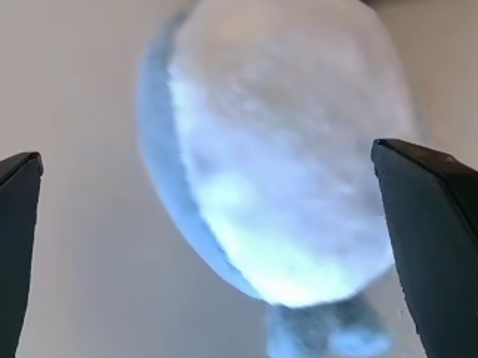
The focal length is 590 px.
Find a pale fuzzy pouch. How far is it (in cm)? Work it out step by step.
Location: (273, 86)
Opposite edges: (185, 235), (404, 78)
Apparent span = √((404 - 185)² + (235 - 78)²) = 269 px
Actual span ≈ 6.7 cm
Distance from the camera = focal length · actual span / apparent span = 590 · 6.7 / 269 = 14.7 cm
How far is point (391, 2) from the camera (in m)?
0.197
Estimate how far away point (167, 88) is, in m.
0.141
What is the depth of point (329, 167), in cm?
13.6
